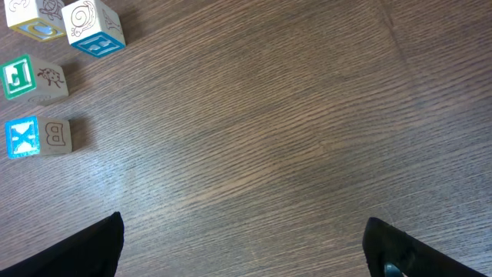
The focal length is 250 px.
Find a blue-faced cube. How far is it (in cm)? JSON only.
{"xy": [93, 25], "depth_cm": 18.8}
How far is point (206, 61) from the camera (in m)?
0.204
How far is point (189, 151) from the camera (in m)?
0.202
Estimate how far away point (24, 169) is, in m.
0.225
